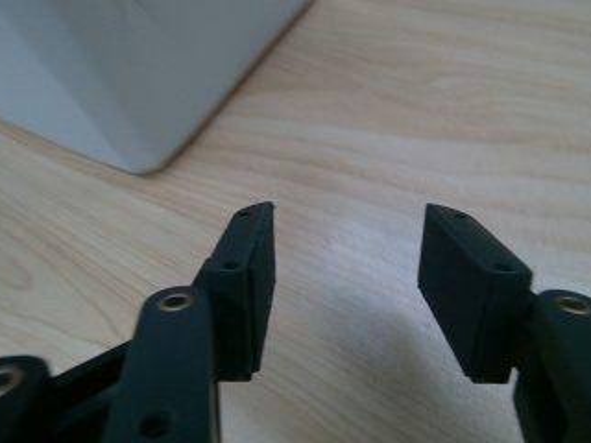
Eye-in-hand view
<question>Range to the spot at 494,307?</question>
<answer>~0.071 metres.</answer>
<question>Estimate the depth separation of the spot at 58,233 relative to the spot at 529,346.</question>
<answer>~0.094 metres.</answer>
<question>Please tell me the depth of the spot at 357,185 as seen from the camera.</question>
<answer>~0.153 metres.</answer>
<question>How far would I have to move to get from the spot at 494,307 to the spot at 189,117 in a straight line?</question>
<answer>~0.136 metres.</answer>
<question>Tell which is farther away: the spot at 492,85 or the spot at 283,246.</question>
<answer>The spot at 492,85.</answer>
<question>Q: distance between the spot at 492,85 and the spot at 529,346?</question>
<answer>~0.136 metres.</answer>
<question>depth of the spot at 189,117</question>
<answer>~0.166 metres.</answer>
